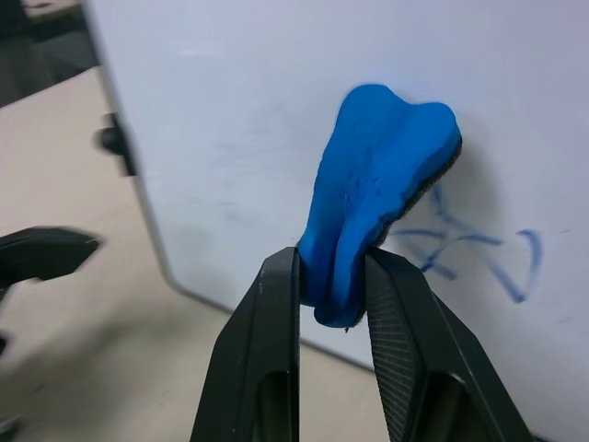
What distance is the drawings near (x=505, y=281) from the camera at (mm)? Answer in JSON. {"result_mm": 127}
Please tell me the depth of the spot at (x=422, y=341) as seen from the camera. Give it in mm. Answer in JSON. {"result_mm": 64}
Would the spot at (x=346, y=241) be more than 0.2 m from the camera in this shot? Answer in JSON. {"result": false}
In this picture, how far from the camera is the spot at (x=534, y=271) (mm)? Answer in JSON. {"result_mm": 120}
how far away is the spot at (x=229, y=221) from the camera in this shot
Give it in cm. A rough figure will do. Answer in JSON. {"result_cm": 19}
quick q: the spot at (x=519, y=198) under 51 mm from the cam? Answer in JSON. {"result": false}
